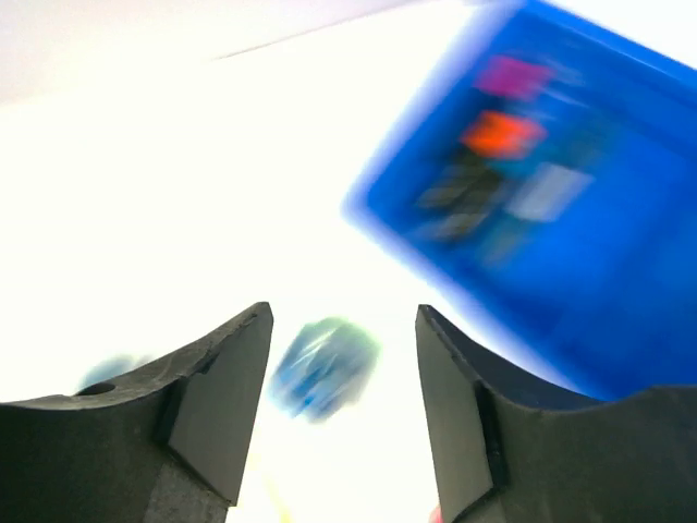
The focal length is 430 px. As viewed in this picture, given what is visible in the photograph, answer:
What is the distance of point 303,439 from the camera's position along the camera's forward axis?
1.271 feet

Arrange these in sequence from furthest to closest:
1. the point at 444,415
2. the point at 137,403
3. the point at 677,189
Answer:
the point at 677,189 → the point at 444,415 → the point at 137,403

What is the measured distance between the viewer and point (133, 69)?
0.476 m

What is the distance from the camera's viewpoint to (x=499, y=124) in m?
0.345

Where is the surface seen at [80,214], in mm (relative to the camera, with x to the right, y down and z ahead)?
(-335, -53, 510)

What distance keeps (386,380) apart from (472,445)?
304 millimetres

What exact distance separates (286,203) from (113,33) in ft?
0.784

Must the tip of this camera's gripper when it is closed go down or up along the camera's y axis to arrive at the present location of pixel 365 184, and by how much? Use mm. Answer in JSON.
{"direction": "up", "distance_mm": 72}

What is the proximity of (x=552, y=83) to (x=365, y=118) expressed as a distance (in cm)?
16.2

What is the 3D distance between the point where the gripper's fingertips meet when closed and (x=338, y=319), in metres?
0.244

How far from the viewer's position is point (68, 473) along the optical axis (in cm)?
5.3

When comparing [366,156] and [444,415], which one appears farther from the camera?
[366,156]

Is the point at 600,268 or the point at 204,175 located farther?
the point at 204,175

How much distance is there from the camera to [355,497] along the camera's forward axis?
1.201ft

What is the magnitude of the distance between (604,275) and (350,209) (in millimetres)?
198

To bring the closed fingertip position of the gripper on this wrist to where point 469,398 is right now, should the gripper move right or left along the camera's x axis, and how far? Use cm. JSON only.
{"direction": "right", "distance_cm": 2.6}

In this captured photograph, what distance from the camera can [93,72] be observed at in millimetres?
477

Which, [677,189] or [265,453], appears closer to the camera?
[677,189]

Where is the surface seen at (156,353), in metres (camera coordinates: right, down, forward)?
(-0.214, 0.101, 0.451)

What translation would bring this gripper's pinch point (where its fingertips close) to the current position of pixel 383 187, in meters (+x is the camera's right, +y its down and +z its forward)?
(0.026, -0.073, 0.179)

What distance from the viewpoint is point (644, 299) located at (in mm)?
310

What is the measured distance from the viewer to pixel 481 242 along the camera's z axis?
34.6 centimetres

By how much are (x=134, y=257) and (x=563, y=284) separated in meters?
0.434

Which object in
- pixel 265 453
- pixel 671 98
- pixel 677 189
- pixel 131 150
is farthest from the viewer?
pixel 131 150

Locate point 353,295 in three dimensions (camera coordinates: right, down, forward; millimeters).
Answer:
(-4, 34, 387)

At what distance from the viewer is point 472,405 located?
0.073m

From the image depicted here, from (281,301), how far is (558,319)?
0.242 meters
